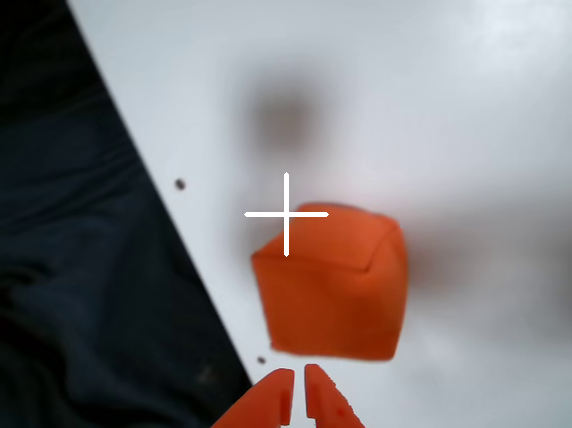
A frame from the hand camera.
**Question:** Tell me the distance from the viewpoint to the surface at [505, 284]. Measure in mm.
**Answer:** 186

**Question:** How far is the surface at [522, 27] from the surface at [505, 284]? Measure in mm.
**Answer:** 137

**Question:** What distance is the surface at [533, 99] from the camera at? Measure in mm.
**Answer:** 140

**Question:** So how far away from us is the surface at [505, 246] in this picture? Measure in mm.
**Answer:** 176

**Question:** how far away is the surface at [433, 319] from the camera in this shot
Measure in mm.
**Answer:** 210

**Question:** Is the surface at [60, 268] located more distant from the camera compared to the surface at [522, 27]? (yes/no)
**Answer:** Yes

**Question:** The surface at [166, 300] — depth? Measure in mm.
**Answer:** 310

